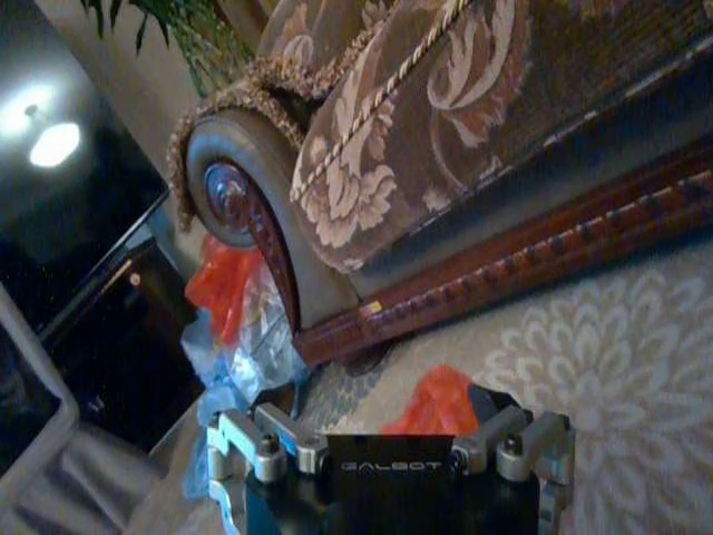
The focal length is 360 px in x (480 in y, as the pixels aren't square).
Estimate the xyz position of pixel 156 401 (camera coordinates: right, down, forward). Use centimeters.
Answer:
(-108.7, 51.0, 191.9)

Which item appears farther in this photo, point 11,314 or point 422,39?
point 11,314

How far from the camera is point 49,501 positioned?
1369 mm

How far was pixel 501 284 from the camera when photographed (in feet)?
2.09

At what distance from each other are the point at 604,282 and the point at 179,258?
2.22 metres

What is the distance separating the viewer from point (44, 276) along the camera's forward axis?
1791 mm

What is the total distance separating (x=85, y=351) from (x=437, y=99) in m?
2.03

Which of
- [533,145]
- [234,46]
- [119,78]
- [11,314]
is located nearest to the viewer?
[533,145]

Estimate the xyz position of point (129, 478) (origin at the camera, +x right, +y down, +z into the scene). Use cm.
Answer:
(-95.5, 63.5, 148.7)

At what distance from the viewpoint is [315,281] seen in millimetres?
836

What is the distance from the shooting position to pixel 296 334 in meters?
0.97

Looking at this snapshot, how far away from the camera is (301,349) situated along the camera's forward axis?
98.5cm

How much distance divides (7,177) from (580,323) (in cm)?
236.3

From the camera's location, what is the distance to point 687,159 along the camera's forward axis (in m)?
0.45

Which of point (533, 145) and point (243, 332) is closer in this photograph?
point (533, 145)

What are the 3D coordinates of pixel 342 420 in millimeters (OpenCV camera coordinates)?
(-44, 271, 895)

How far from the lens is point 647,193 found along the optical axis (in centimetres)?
48.2

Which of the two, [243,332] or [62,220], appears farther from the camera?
[62,220]

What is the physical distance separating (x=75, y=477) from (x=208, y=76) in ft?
4.54

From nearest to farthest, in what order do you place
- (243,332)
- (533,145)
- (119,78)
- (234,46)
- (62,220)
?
(533,145) → (243,332) → (234,46) → (62,220) → (119,78)

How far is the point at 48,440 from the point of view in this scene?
134.2cm

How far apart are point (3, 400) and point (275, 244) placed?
1.25m

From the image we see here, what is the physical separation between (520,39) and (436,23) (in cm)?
10.3
